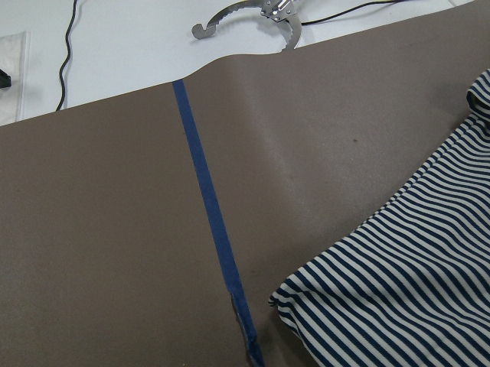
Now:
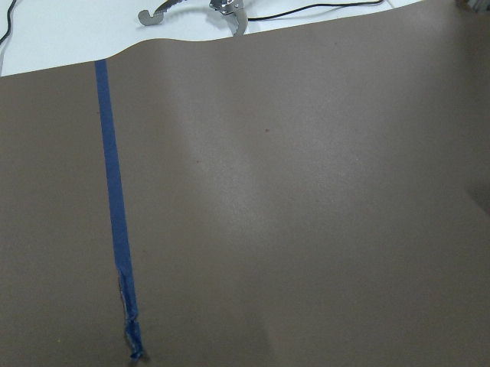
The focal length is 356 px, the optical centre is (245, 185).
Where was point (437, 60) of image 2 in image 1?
out of view
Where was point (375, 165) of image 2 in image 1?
[475, 170]
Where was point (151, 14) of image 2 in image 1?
[204, 27]
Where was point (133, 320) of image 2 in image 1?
[253, 342]
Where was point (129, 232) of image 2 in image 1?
[234, 252]
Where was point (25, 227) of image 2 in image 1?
[133, 252]
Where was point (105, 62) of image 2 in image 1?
[182, 82]
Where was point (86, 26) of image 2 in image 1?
[141, 44]
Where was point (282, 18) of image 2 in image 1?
[334, 20]
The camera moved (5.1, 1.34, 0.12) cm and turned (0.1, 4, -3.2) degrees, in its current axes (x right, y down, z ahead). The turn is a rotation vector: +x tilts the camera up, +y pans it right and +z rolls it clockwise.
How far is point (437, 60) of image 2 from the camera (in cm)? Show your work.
In image 1: out of view, so can't triangulate
Depth ≈ 32.9 cm
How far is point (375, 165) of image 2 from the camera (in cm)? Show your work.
In image 1: (475, 170)
Lens distortion: small
With the camera's turn undone = (475, 170) rotated by (-0.1, -4, 3.2) degrees = (442, 183)
Parallax in x = 442 − 375 = 67 px
Pixels from centre = 442 − 245 = 197 px
Depth = (focal length × move right − pixels from centre × move ahead) / parallax = (356 × 5.1 − 197 × 0.12) / 67 = (1815.6 − 23.64) / 67 = 1791.96 / 67 = 26.7 cm
